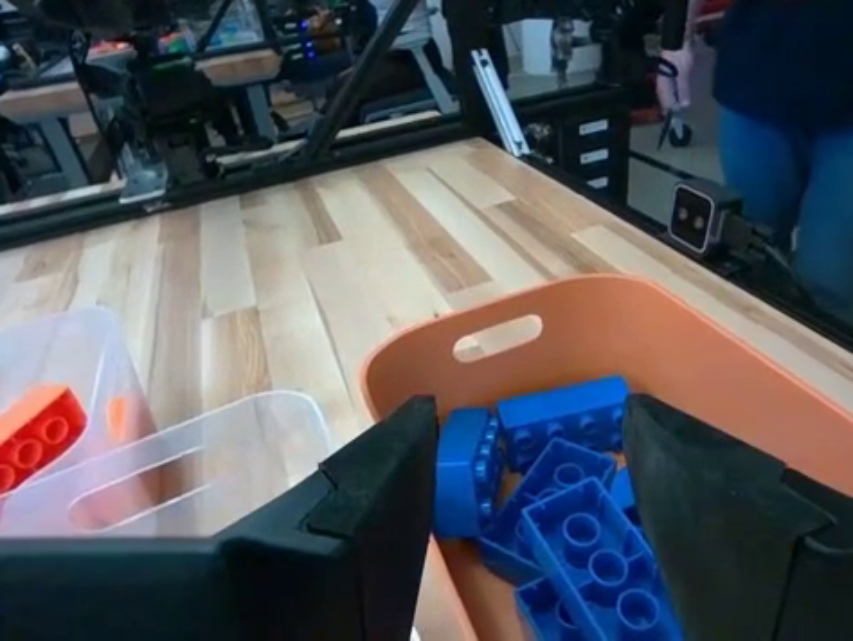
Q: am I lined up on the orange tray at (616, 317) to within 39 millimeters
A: No.
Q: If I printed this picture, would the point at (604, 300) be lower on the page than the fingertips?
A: No.
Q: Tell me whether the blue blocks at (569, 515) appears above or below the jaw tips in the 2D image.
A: Below.
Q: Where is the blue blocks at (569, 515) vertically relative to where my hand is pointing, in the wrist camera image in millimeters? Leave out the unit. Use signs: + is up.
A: -85
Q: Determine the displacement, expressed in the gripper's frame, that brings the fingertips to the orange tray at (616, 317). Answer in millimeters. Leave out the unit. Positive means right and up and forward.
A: [59, -41, 175]
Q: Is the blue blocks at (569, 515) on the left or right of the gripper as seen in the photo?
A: right
